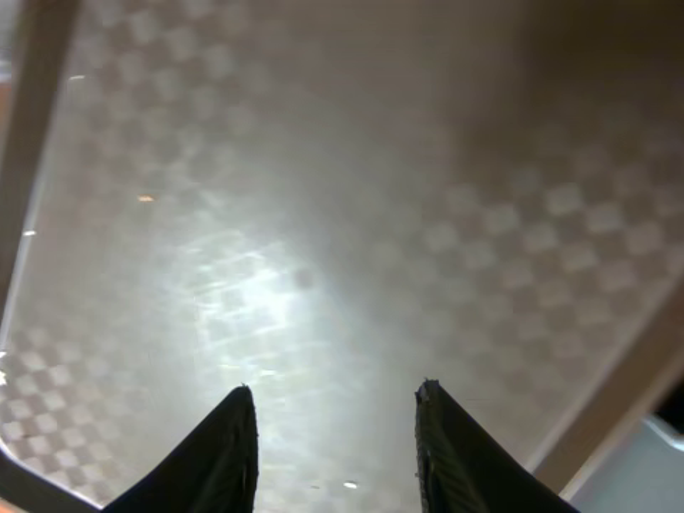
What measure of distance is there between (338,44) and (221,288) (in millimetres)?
120

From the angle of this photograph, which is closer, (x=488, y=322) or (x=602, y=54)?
(x=602, y=54)

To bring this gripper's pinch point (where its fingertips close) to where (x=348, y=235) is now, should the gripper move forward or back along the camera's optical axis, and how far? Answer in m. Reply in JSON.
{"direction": "forward", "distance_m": 0.109}

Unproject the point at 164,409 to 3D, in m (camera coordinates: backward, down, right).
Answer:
(-0.242, 0.081, -0.094)

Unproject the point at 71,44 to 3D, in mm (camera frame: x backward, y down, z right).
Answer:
(-196, -92, -118)

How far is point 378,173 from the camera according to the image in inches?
7.69

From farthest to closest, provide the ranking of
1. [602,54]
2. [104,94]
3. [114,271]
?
[114,271]
[104,94]
[602,54]

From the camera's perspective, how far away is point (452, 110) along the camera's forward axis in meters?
0.185

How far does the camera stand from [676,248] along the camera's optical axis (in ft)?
0.617

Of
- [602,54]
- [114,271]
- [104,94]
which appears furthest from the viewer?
[114,271]

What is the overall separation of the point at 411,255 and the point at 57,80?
175 millimetres

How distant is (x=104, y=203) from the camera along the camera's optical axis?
215 mm

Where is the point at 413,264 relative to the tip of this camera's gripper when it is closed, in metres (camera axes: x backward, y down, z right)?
(-0.109, -0.031, 0.035)

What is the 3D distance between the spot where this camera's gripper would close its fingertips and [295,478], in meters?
0.170

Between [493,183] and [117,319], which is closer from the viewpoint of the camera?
[493,183]

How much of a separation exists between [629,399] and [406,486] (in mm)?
111

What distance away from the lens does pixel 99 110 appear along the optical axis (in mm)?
203

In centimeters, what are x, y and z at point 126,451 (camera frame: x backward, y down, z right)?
(-25.3, 10.9, -12.0)

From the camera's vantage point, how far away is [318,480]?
241 mm

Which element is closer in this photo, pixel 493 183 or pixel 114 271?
pixel 493 183

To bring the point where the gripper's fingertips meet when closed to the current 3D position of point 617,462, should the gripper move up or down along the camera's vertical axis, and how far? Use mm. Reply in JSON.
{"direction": "down", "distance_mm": 55}

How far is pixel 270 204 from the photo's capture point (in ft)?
0.672

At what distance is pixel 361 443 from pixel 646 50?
0.677 feet

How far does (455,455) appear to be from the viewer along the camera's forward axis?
6.9 cm

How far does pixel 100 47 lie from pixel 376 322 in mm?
172

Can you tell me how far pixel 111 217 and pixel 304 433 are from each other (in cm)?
14.3

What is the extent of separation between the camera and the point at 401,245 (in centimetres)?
20.2
